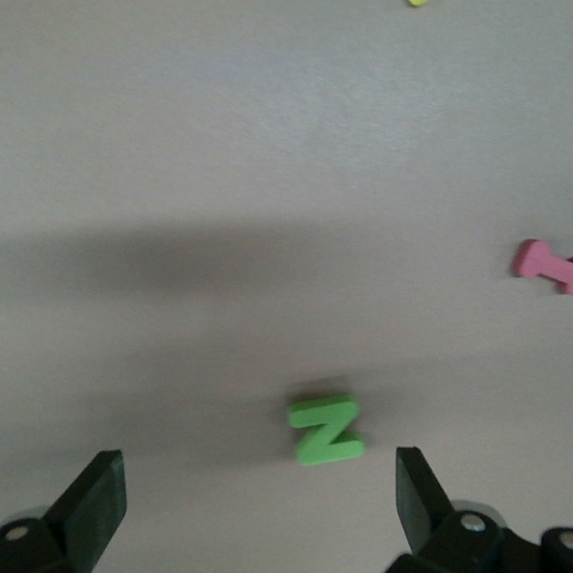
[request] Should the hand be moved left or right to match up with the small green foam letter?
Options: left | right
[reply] right
